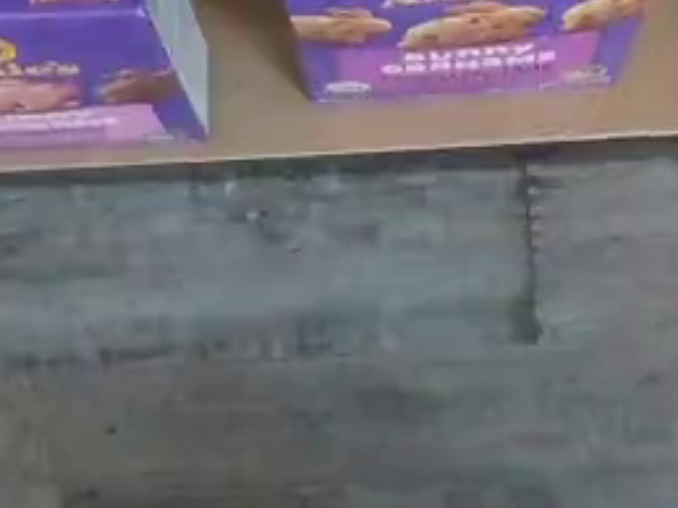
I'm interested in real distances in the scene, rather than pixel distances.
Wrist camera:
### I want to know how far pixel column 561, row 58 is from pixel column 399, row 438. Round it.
~20 centimetres

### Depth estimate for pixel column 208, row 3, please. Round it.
~74 centimetres

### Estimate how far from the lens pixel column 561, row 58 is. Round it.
~68 centimetres

